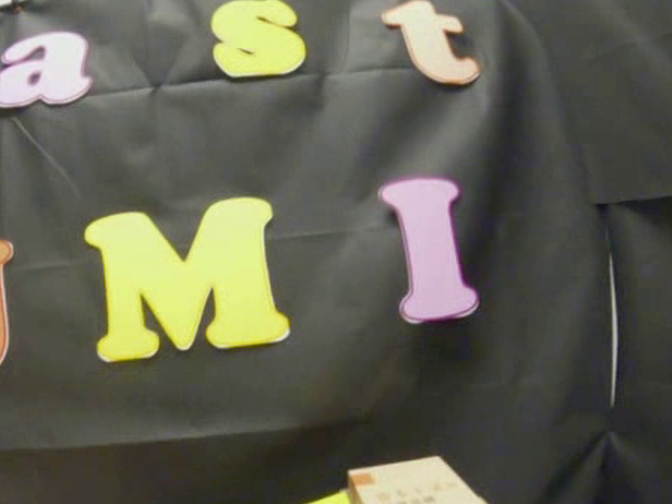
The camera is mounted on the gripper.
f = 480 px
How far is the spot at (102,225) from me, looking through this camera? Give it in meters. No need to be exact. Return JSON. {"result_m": 0.82}
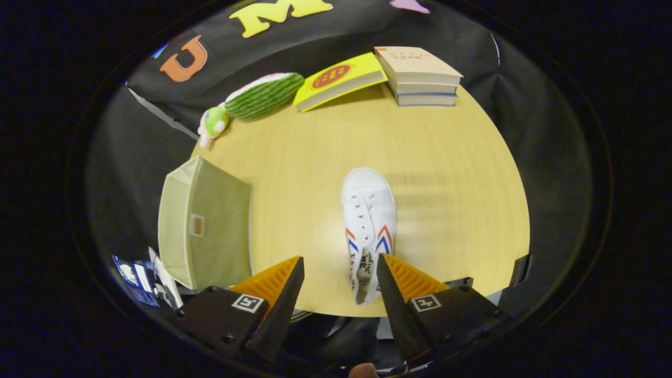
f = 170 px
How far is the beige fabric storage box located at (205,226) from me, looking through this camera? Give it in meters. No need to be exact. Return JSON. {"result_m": 0.22}
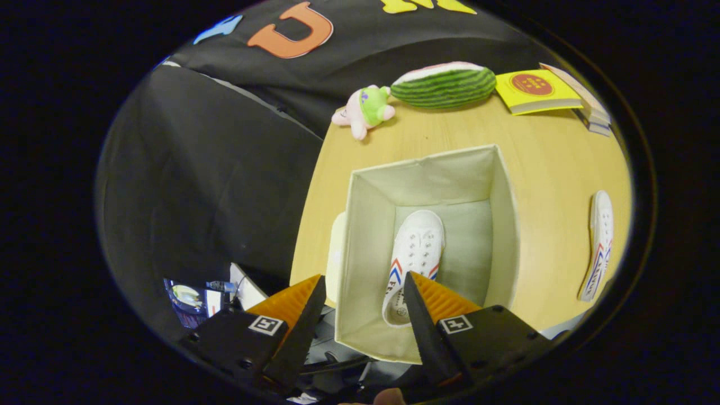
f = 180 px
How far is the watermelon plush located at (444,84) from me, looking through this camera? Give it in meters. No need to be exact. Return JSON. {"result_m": 0.29}
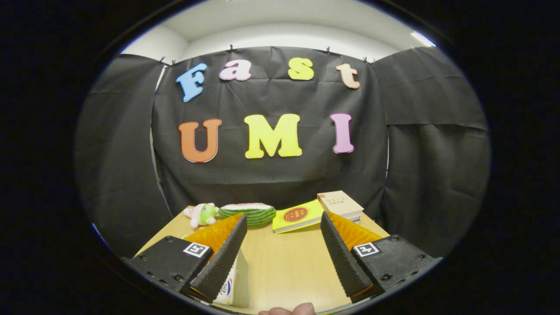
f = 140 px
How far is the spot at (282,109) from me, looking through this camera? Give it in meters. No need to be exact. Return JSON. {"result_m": 0.84}
